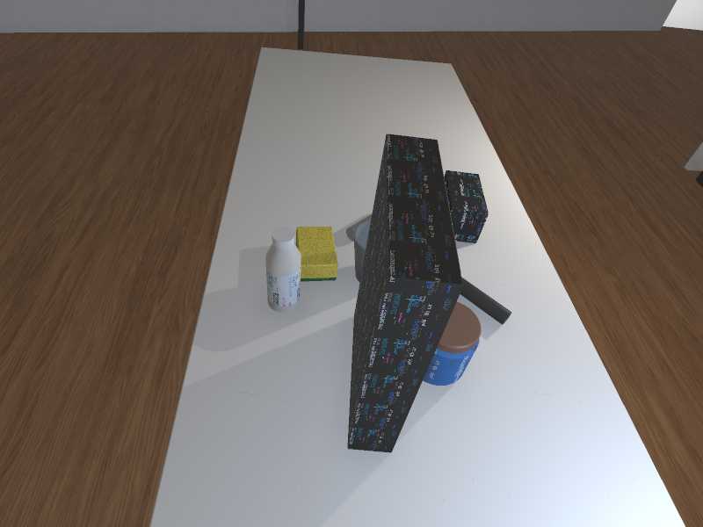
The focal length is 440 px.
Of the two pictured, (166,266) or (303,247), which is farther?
(166,266)

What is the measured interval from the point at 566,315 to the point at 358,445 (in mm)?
421

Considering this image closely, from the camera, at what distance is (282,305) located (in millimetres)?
665

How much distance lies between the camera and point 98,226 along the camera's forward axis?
5.995 feet

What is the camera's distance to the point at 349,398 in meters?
0.59

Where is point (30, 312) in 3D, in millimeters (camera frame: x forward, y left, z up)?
(1509, 1090, -166)

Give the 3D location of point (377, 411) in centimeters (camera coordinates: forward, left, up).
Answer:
(47.0, -2.7, -15.6)

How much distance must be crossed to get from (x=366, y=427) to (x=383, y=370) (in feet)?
0.40

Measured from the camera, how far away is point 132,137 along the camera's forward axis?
2.30 meters

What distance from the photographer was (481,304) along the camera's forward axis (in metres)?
0.71

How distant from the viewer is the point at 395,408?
0.46 metres

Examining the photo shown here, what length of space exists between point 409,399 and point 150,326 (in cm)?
130.8

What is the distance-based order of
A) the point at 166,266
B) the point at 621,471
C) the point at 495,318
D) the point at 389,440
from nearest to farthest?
1. the point at 389,440
2. the point at 621,471
3. the point at 495,318
4. the point at 166,266

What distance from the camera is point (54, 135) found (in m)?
2.24

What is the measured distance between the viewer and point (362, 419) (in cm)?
48.4

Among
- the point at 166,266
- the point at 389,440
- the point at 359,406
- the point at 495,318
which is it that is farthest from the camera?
the point at 166,266

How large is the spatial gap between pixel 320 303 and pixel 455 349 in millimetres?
234

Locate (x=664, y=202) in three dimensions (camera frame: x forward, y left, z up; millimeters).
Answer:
(2395, -1687, 329)

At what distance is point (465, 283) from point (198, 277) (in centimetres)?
123.7

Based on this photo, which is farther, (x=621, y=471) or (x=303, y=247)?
(x=303, y=247)

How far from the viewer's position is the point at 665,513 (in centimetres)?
53.0

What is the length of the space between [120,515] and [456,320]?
106.4cm
